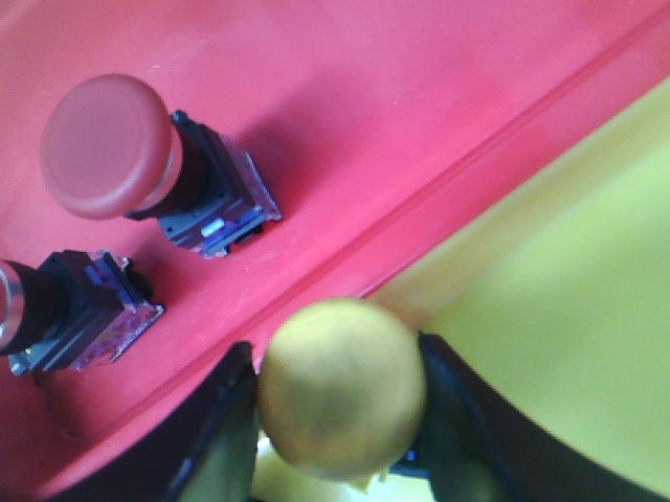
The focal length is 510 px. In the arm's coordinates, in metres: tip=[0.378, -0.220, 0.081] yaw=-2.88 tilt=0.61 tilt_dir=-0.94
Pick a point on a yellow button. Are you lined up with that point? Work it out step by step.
Yellow button: pixel (340, 387)
Going straight down, the gripper lands at: (345, 380)
Gap right in the picture ~ 0.004 m
Gap up in the picture ~ 0.000 m
Picture right, in the arm's axes = (cos(yaw), sin(yaw)) = (cos(-2.88), sin(-2.88)) = (-0.966, -0.259)
Picture up, in the arm's axes = (-sin(yaw), cos(yaw)) = (0.259, -0.966)
Move = gap right * picture right + gap up * picture up = 0.004 * (-0.966, -0.259) + 0.000 * (0.259, -0.966) = (-0.004, -0.001) m
Target = tip + move = (0.378, -0.220) + (-0.004, -0.001) = (0.374, -0.221) m
Distance to move = sqrt((-0.004)**2 + (-0.001)**2) = 0.004 m
Lined up (within 0.02 m)? 0.004 < 0.02, so yes
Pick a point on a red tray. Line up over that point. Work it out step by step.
Red tray: pixel (314, 105)
Going straight down, the gripper lands at: (345, 380)
Gap right in the picture ~ -0.024 m
Gap up in the picture ~ 0.100 m
Picture right, in the arm's axes = (cos(yaw), sin(yaw)) = (cos(-2.88), sin(-2.88)) = (-0.966, -0.259)
Picture up, in the arm's axes = (-sin(yaw), cos(yaw)) = (0.259, -0.966)
Move = gap right * picture right + gap up * picture up = -0.024 * (-0.966, -0.259) + 0.100 * (0.259, -0.966) = (0.049, -0.090) m
Target = tip + move = (0.378, -0.220) + (0.049, -0.090) = (0.427, -0.310) m
Distance to move = sqrt(0.049**2 + (-0.090)**2) = 0.102 m
Lined up to begin with (within 0.02 m)? 0.102 >= 0.02, so no
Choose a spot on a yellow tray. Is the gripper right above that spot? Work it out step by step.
Yellow tray: pixel (566, 292)
Going straight down, the gripper lands at: (345, 380)
Gap right in the picture ~ 0.058 m
Gap up in the picture ~ 0.024 m
Picture right, in the arm's axes = (cos(yaw), sin(yaw)) = (cos(-2.88), sin(-2.88)) = (-0.966, -0.259)
Picture up, in the arm's axes = (-sin(yaw), cos(yaw)) = (0.259, -0.966)
Move = gap right * picture right + gap up * picture up = 0.058 * (-0.966, -0.259) + 0.024 * (0.259, -0.966) = (-0.050, -0.038) m
Target = tip + move = (0.378, -0.220) + (-0.050, -0.038) = (0.328, -0.258) m
Distance to move = sqrt((-0.050)**2 + (-0.038)**2) = 0.063 m
Lined up (within 0.02 m)? 0.063 >= 0.02, so no
